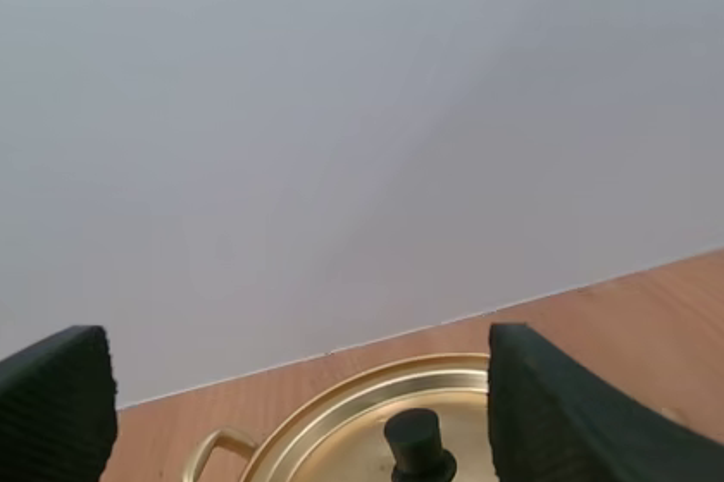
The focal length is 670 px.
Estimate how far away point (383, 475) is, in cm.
27.7
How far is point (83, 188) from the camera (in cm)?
45.4
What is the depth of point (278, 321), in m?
0.51
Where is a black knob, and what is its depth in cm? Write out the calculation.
Location: (424, 467)
Opposite edges: (393, 456), (444, 448)
Size in the image = √((444 − 393)² + (456 − 448)²) = 52 px
Actual size ≈ 2.1 cm
Depth = focal length × actual size / size in the image = 670 × 2.1 / 52 = 27.1 cm
